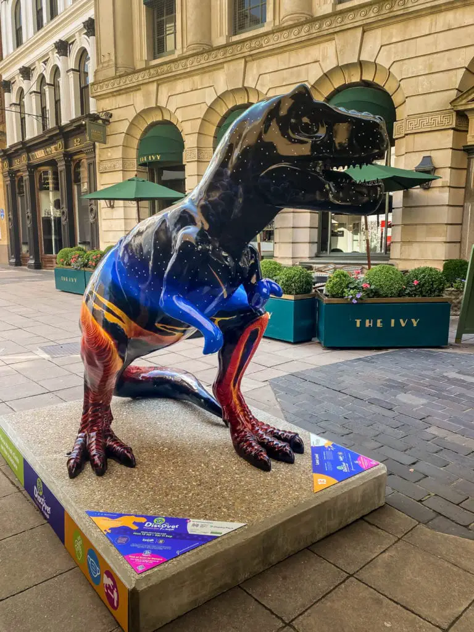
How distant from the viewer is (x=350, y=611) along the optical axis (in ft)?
7.56

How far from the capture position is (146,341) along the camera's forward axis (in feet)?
10.6

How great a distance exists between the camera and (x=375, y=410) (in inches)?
198

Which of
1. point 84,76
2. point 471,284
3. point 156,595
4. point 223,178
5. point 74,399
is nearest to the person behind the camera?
point 156,595

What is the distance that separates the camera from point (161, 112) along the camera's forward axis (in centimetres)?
1736

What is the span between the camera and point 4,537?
288 cm

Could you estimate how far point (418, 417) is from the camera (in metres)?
4.83

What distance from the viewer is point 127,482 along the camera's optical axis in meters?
2.94

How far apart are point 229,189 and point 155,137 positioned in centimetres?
1568

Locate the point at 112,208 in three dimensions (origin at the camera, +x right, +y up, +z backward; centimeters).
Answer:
(-472, 406, -1870)

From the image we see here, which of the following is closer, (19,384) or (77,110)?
(19,384)

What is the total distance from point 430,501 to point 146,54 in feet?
60.3

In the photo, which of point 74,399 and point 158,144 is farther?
point 158,144

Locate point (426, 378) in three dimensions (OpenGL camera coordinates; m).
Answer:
(2.35, -0.77, -6.09)

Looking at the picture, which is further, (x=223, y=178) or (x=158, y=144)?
(x=158, y=144)

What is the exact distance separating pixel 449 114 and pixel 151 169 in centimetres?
1104

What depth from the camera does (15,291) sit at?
1556 centimetres

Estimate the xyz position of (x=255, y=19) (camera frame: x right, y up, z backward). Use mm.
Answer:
(555, 9045, -15031)

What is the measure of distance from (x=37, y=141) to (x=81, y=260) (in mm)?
12263

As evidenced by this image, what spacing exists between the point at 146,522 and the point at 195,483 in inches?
18.5

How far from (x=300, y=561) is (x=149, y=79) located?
17649 mm

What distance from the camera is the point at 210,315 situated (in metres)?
2.99

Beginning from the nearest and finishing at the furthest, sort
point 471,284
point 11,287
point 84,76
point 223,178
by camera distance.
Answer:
point 223,178 < point 471,284 < point 11,287 < point 84,76
